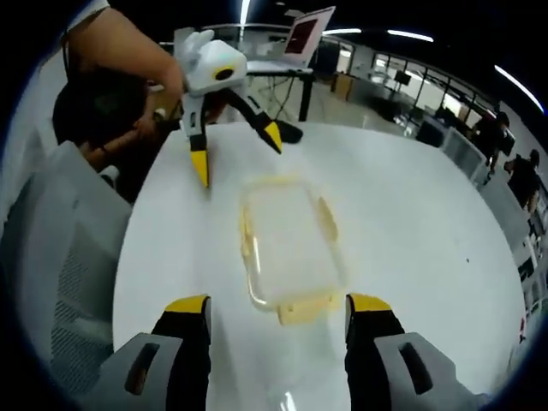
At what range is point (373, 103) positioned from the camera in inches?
142.11

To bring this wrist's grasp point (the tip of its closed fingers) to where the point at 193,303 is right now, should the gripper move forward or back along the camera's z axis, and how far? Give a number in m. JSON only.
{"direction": "back", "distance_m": 0.038}

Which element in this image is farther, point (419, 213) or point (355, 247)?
point (419, 213)

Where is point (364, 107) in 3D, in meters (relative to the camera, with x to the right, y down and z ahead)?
(2.216, -2.602, 3.661)

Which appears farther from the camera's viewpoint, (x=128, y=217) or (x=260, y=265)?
(x=128, y=217)

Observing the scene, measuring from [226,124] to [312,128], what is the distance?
228 mm

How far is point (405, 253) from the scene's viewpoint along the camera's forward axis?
8.38 inches

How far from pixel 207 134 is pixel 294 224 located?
311 millimetres

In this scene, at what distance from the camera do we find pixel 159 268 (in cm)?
17.1

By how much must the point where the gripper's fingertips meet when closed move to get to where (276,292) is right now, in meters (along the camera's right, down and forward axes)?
(-0.012, 0.028, 0.044)

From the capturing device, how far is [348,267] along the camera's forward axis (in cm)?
19.6

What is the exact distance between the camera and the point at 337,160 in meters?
0.35

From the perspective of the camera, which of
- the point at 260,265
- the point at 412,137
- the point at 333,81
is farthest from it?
the point at 333,81

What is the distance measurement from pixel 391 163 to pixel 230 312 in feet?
1.51

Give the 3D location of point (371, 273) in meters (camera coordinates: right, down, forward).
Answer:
(0.116, 0.078, 0.192)

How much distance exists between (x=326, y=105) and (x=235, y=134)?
3.52m

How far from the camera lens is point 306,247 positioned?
0.21 meters

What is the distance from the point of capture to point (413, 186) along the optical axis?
1.090 feet

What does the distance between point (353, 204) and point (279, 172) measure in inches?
5.17

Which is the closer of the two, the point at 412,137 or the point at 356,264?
the point at 356,264

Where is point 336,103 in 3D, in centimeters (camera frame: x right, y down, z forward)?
(134.2, -241.9, 342.4)

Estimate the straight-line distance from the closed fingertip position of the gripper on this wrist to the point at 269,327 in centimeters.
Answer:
6.3

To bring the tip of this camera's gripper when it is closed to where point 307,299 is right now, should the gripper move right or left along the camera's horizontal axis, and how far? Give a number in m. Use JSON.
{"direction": "right", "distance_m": 0.021}

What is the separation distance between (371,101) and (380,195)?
15.970 feet

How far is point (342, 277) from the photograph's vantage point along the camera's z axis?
0.614ft

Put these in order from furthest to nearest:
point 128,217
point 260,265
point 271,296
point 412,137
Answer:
point 412,137, point 128,217, point 260,265, point 271,296

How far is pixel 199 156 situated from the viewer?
0.21 metres
